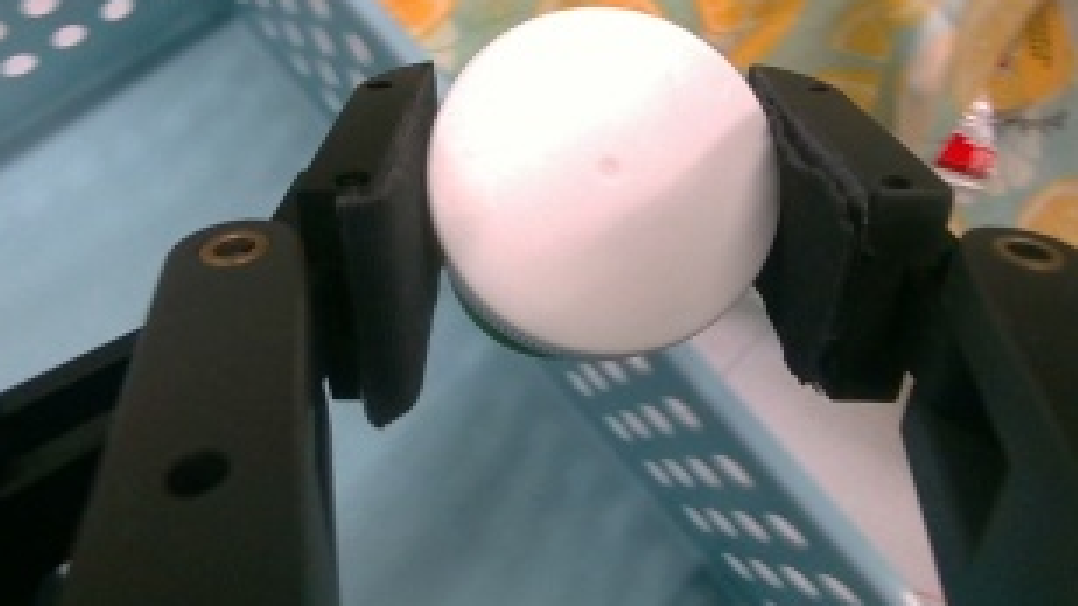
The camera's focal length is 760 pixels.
<question>What would you say the width of the white ball is?</question>
<answer>About 1.4 inches across.</answer>
<question>How far from the camera would you say the white ball is?</question>
<answer>That's 3.0 inches.</answer>
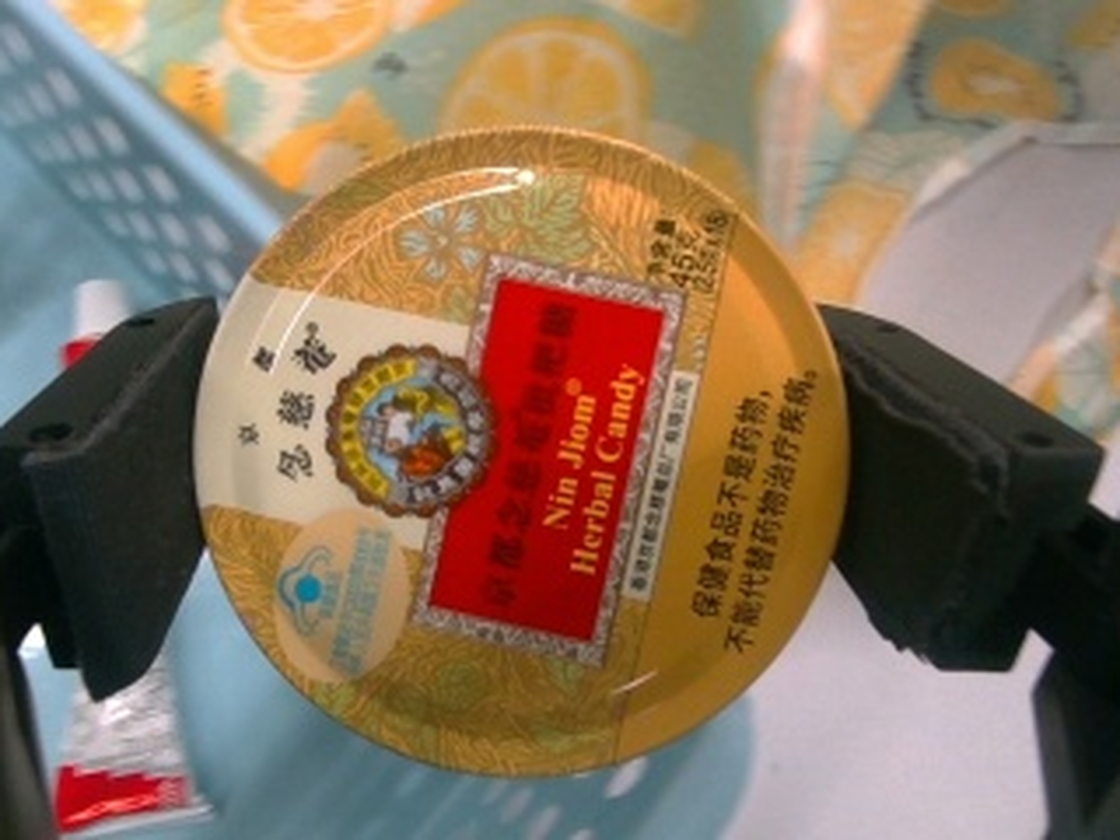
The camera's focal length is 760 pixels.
<question>What would you say the width of the candy tin is?</question>
<answer>About 2.5 inches across.</answer>
<question>How far from the camera would you say the candy tin is?</question>
<answer>That's 2.9 inches.</answer>
